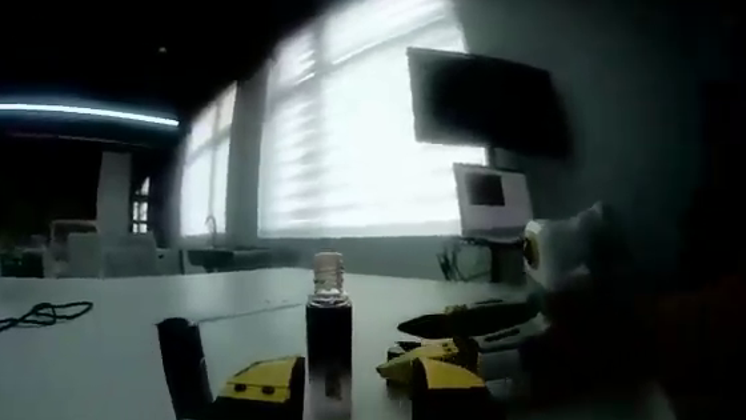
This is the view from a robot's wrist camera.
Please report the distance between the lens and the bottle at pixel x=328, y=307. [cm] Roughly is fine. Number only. 16
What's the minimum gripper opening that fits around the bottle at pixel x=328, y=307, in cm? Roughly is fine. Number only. 3
